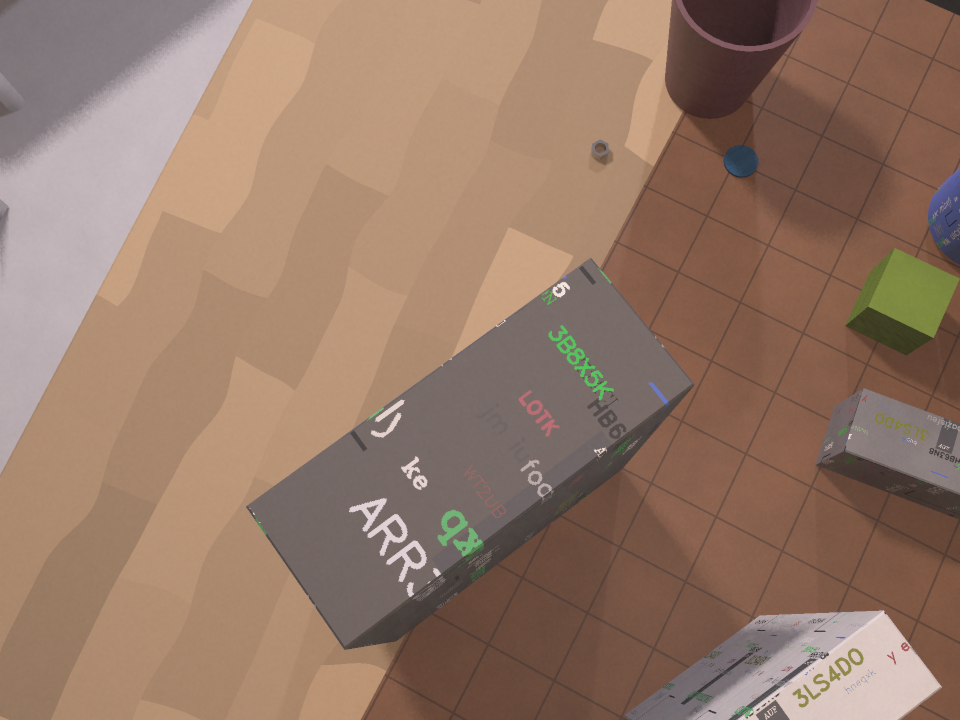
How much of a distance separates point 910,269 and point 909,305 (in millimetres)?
20

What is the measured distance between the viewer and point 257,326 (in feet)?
1.96

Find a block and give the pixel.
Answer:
(902, 302)

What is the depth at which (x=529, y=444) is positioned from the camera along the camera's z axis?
36.7 centimetres

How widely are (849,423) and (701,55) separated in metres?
0.20

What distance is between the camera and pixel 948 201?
57.5 cm

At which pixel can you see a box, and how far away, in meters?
(472, 460), 0.366 meters

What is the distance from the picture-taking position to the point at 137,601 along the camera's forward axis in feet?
1.84

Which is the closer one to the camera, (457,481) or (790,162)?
(457,481)

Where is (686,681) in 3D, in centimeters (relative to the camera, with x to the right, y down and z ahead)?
(10.1, 15.7, 51.4)

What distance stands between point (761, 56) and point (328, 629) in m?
0.37

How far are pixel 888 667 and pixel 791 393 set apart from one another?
229mm

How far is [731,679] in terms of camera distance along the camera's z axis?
17.58 inches

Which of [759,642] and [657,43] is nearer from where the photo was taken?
[759,642]

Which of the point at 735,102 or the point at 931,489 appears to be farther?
the point at 735,102

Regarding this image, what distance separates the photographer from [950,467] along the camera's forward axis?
525 millimetres

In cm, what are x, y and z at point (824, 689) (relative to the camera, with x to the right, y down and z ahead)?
(12.2, 11.7, 37.4)

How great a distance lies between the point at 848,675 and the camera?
14.76 inches

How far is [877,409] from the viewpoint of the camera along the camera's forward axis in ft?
1.75
